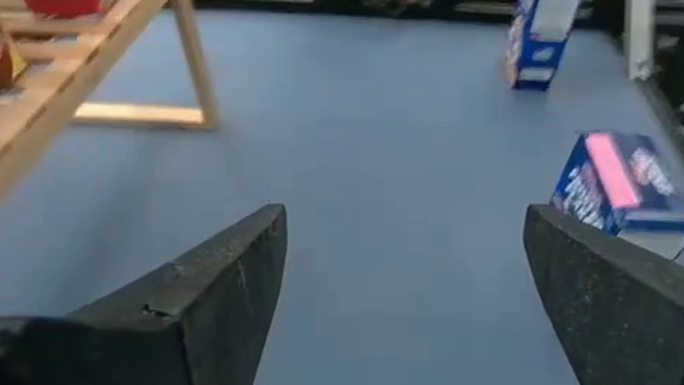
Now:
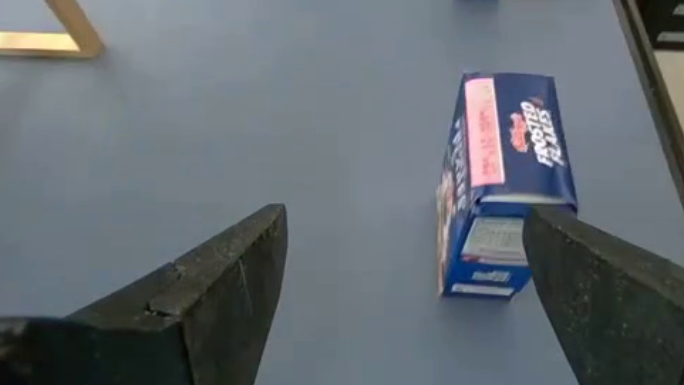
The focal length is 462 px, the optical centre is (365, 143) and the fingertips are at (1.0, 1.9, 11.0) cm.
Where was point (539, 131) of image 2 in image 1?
[652, 172]
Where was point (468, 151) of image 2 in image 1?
[601, 185]
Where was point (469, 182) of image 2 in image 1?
[609, 207]
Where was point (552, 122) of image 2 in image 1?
[658, 167]
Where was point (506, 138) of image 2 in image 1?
[630, 176]
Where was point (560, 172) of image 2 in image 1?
[676, 200]
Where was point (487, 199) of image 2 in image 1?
[627, 218]
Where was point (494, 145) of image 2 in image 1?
[622, 180]
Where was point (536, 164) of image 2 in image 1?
[657, 193]
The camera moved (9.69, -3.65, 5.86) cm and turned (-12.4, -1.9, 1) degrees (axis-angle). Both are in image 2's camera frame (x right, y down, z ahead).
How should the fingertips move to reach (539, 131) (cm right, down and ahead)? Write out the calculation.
Same point in image 1: (652, 172)
Lens distortion: small
Corrected for the turn = (652, 172) rotated by (12.4, 1.9, -1) degrees = (677, 66)
Disparity in x = 677 − 539 = 138 px
Pixels from centre = 677 − 365 = 312 px
Depth = (focal length × move right − pixels from centre × move ahead) / disparity = (462 × 9.69 − 312 × 5.86) / 138 = (4476.78 − 1828.32) / 138 = 2648.46 / 138 = 19.2 cm
Right of the camera = (x − centre x) × depth / focal length = (539 − 365) × 19.2 / 462 = 7.2 cm
Down from the camera = (y − centre y) × depth / focal length = (131 − 143) × 19.2 / 462 = -0.5 cm
Offset = (right, down, depth) − fingertips = (7.2, -0.5, 19.2) − (1.0, 1.9, 11.0) = (6.2, -2.4, 8.2) cm
Between the fingers? no
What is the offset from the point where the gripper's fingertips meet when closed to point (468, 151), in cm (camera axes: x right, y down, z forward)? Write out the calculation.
Same point in image 1: (601, 185)
Lens distortion: small
Corrected for the turn = (601, 185) rotated by (12.4, 1.9, -1) degrees = (622, 80)
Disparity in x = 622 − 468 = 154 px
Pixels from centre = 622 − 365 = 257 px
Depth = (focal length × move right − pixels from centre × move ahead) / disparity = (462 × 9.69 − 257 × 5.86) / 154 = (4476.78 − 1506.02) / 154 = 2970.76 / 154 = 19.3 cm
Right of the camera = (x − centre x) × depth / focal length = (468 − 365) × 19.3 / 462 = 4.3 cm
Down from the camera = (y − centre y) × depth / focal length = (151 − 143) × 19.3 / 462 = 0.3 cm
Offset = (right, down, depth) − fingertips = (4.3, 0.3, 19.3) − (1.0, 1.9, 11.0) = (3.3, -1.6, 8.3) cm
Between the fingers? no
